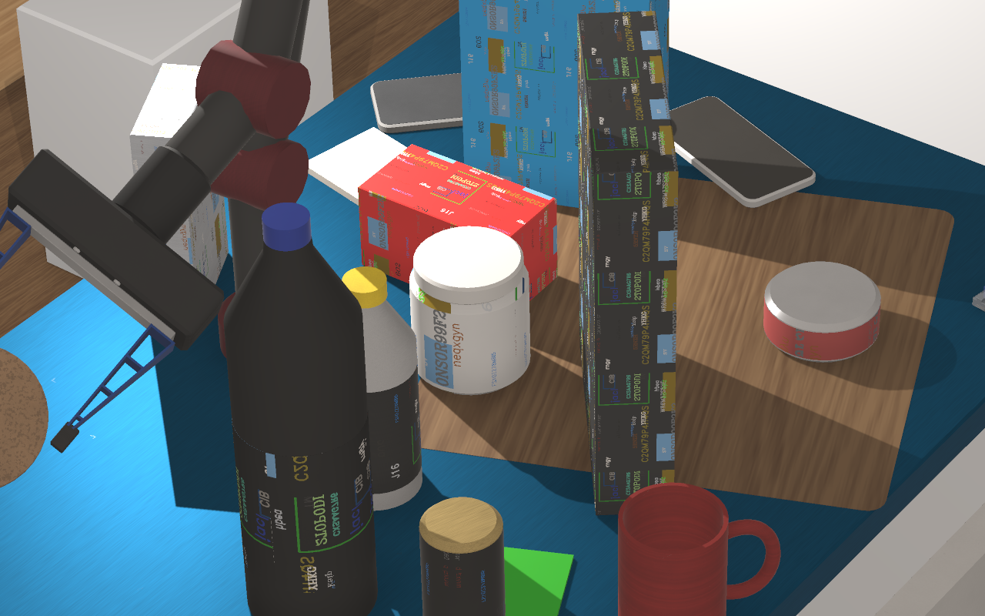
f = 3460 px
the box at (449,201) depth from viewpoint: 256 centimetres.
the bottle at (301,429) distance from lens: 219 centimetres.
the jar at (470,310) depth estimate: 244 centimetres.
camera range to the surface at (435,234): 249 centimetres.
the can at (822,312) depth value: 251 centimetres.
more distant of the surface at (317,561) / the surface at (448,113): The surface at (448,113).
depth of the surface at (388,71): 284 centimetres.
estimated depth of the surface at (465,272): 245 centimetres.
